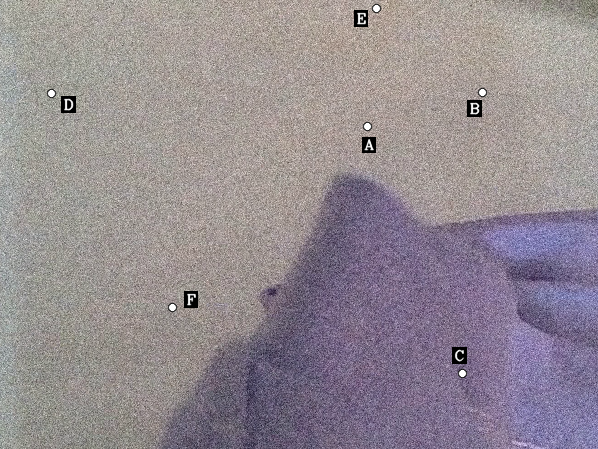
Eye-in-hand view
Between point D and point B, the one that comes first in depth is point D.
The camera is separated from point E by 0.366 m.
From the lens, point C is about 0.077 m away.
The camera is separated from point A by 0.329 m.
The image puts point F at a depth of 0.242 m.
